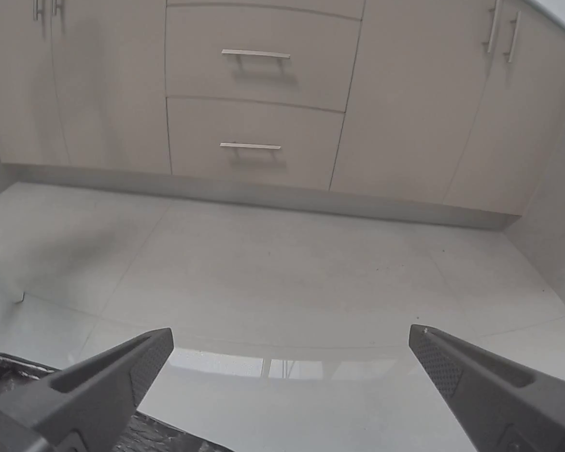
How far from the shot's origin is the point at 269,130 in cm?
59.6

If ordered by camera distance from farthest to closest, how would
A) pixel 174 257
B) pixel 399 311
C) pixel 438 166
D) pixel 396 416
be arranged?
pixel 438 166, pixel 174 257, pixel 399 311, pixel 396 416

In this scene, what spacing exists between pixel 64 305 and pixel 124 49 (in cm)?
60.5

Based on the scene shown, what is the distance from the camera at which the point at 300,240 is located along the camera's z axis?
0.68m

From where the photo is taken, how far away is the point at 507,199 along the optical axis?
68.9 cm

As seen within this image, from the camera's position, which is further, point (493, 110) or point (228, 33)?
point (493, 110)

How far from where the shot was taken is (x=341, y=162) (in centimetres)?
64.2

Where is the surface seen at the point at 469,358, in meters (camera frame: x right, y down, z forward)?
(0.057, 0.042, 0.061)

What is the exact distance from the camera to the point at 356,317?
1.615ft

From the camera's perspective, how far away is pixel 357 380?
1.260 ft

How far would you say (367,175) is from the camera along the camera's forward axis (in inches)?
26.06

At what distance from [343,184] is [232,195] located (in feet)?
1.12

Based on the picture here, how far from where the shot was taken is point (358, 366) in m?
0.41

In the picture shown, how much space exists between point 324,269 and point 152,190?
23.57 inches

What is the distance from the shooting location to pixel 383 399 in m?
0.36

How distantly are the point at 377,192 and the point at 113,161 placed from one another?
0.79 meters

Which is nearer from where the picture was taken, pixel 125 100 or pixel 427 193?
pixel 125 100

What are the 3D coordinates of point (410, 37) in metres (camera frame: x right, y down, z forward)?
(0.299, -0.433, 0.445)

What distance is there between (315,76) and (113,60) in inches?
20.24

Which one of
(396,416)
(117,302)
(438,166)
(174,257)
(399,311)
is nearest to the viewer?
(396,416)

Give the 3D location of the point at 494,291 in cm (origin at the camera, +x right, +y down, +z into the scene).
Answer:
(59.8, 19.8, 56.8)

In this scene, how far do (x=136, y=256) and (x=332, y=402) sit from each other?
522mm

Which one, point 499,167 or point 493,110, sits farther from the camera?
point 499,167
